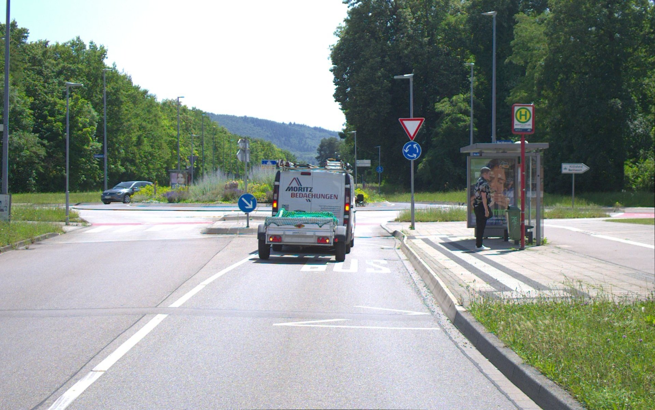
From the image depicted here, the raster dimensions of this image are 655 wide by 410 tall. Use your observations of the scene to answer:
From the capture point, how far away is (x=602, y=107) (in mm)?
77014

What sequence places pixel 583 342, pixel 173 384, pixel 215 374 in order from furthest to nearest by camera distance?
pixel 583 342, pixel 215 374, pixel 173 384

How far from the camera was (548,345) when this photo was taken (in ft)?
32.4

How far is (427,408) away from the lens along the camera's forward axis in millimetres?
8102

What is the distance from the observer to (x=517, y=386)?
30.5 ft

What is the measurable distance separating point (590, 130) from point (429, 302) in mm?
66039

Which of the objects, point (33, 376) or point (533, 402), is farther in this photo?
point (33, 376)

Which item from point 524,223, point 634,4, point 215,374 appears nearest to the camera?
point 215,374

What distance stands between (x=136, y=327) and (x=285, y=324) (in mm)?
1703

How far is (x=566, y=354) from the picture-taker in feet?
31.2

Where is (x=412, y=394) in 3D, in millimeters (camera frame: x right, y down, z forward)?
(656, 1439, 8774)

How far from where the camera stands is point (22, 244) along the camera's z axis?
1206 inches

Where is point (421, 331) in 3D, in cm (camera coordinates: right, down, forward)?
(107, 143, 1295)

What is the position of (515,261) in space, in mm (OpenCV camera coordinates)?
(3652, 1163, 22487)

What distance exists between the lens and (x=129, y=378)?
360 inches

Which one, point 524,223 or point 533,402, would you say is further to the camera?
point 524,223

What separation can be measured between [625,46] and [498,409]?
72.0 m

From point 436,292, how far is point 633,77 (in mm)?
63856

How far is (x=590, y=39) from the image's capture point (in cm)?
7615

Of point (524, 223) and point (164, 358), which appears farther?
point (524, 223)

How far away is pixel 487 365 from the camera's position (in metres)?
10.4

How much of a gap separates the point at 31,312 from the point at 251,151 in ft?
105

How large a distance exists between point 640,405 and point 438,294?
10281mm
